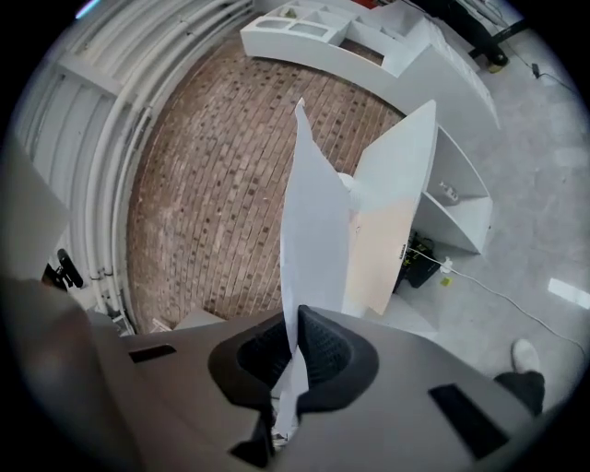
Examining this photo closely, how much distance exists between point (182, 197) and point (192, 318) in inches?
37.38

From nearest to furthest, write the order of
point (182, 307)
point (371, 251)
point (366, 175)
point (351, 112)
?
point (371, 251) < point (366, 175) < point (351, 112) < point (182, 307)

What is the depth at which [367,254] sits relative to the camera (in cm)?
45.6

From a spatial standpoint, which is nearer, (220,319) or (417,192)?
(417,192)

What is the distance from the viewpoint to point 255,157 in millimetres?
880

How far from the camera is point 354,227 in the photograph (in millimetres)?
631

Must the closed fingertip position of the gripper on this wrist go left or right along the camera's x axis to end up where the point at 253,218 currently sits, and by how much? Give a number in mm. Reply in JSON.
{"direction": "left", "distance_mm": 300}

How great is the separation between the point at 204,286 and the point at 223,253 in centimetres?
36.9

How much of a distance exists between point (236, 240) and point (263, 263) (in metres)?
0.258

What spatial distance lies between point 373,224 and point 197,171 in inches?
47.51

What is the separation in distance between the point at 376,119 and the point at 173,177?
173.8 cm

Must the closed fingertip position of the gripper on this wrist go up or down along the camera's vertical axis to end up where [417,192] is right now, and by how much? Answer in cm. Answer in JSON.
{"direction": "up", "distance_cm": 18.4}

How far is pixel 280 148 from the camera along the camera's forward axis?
878 mm

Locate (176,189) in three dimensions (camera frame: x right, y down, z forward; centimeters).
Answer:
(-98.0, -38.3, 88.3)

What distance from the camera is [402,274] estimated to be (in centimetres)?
97.3

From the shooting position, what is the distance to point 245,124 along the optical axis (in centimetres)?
83.6

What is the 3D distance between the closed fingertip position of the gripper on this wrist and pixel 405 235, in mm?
373

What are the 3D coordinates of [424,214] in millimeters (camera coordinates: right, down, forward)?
(624, -110, 542)

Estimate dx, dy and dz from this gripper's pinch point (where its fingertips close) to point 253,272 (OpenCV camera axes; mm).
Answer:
(-330, 216, 895)

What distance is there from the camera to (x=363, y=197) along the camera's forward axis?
65.0 centimetres

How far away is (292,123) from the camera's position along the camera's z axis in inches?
33.53

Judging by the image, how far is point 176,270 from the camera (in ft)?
3.211

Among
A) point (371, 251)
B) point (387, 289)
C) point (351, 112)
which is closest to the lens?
point (387, 289)

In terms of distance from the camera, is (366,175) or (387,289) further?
(366,175)

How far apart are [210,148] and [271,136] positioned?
1.559 feet

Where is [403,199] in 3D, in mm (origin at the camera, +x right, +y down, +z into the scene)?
(335, -118, 373)

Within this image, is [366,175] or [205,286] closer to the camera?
[366,175]
